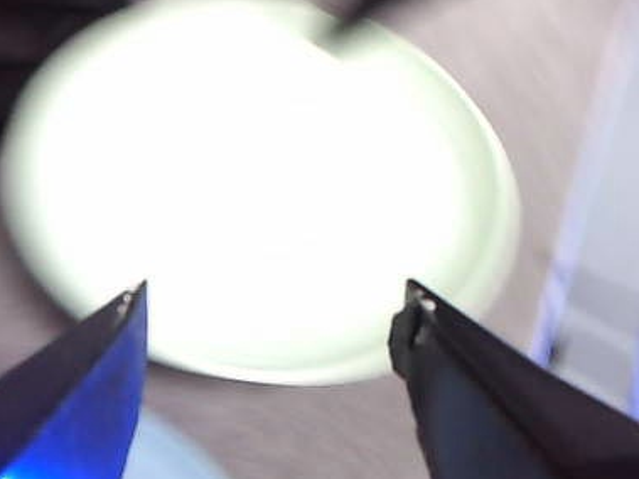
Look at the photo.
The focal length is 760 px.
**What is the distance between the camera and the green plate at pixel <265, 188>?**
around 374 mm

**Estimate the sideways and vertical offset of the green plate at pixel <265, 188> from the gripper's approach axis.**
left 6 mm and down 76 mm

